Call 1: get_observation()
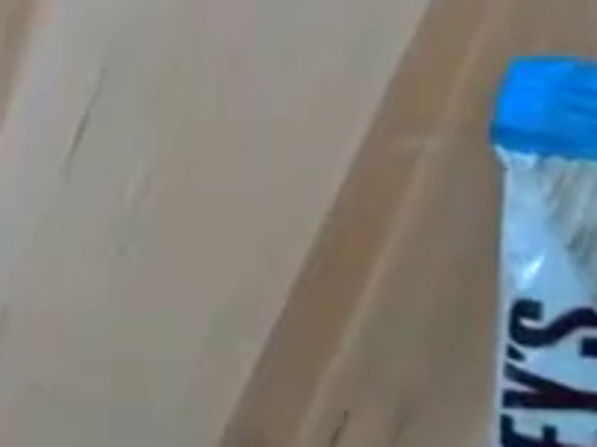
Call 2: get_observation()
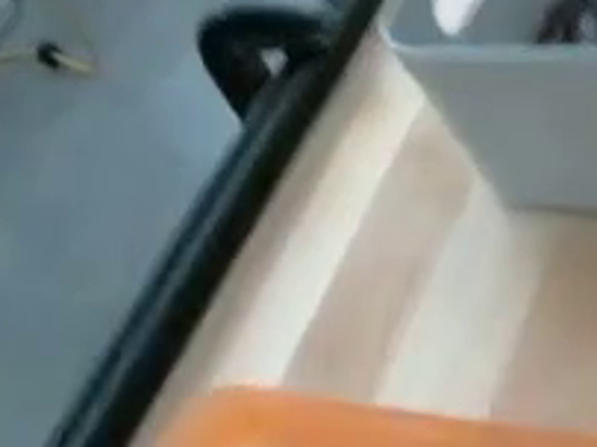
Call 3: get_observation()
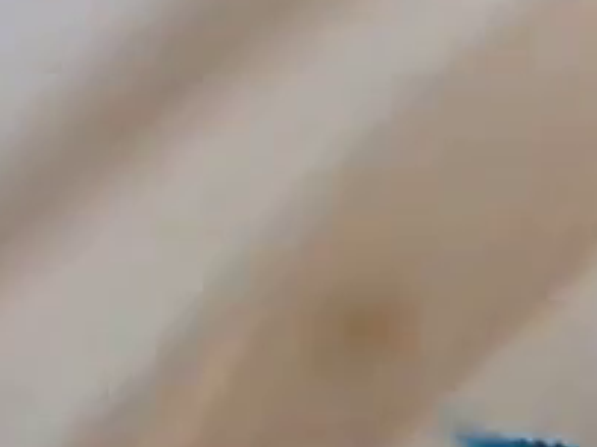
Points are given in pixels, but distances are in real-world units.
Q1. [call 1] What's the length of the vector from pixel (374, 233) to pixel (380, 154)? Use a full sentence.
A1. The distance of pixel (374, 233) from pixel (380, 154) is about 10 millimetres.

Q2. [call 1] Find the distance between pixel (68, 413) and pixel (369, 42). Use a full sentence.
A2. The segment joining pixel (68, 413) and pixel (369, 42) has a length of 66 millimetres.

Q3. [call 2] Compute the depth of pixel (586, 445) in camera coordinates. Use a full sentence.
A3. The picture puts pixel (586, 445) at a depth of 203 millimetres.

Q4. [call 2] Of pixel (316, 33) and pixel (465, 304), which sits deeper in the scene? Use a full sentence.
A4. When pixel (316, 33) and pixel (465, 304) are compared by camera distance, the farther is pixel (316, 33).

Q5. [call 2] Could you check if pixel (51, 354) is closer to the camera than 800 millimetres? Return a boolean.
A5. false

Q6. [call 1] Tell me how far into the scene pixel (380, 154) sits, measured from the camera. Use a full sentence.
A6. Relative to the camera, pixel (380, 154) sits at a depth of 123 millimetres.

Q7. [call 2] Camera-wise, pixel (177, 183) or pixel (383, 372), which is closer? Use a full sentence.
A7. The nearer to the camera, of pixel (177, 183) and pixel (383, 372), is pixel (383, 372).

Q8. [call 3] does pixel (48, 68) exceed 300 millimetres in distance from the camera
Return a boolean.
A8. false

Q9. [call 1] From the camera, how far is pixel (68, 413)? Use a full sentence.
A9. Looking through the camera, pixel (68, 413) is about 140 millimetres away.

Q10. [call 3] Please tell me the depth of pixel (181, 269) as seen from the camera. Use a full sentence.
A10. Judging by eye, pixel (181, 269) is 169 millimetres from the camera.

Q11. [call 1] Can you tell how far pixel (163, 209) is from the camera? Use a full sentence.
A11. Pixel (163, 209) has a depth from the camera of 132 millimetres.

